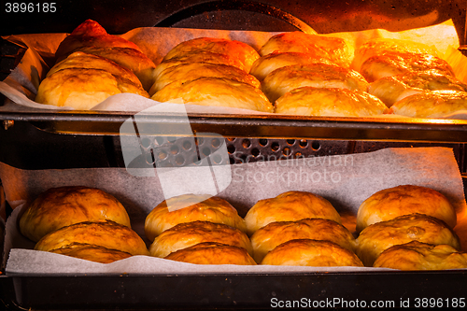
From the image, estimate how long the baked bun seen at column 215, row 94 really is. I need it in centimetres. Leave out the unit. 10.1
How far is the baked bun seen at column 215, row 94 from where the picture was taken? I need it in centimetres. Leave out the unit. 59.1
